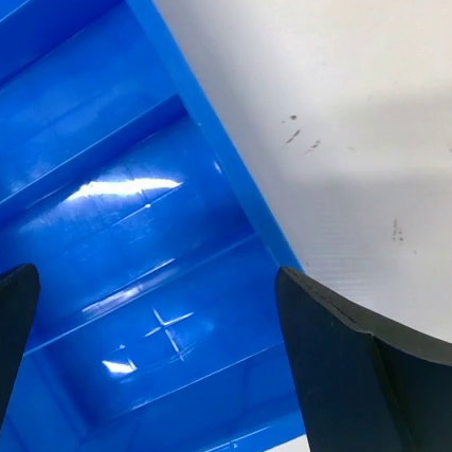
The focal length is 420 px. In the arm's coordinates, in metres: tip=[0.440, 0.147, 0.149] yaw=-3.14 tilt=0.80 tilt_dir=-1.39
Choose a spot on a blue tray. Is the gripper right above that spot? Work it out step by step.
Blue tray: at (247, 209)
Going straight down, the gripper lands at: (199, 235)
Error right in the image ~ 0.031 m
Error up in the image ~ 0.022 m
Image right, in the arm's axes = (cos(yaw), sin(yaw)) = (cos(-3.14), sin(-3.14)) = (-1.000, -0.002)
Image up, in the arm's axes = (-sin(yaw), cos(yaw)) = (0.002, -1.000)
Move = error right * image right + error up * image up = 0.031 * (-1.000, -0.002) + 0.022 * (0.002, -1.000) = (-0.031, -0.022) m
Target = tip + move = (0.440, 0.147) + (-0.031, -0.022) = (0.409, 0.125) m
Distance to move = sqrt((-0.031)**2 + (-0.022)**2) = 0.038 m
Lined up (within 0.02 m)? 0.038 >= 0.02, so no
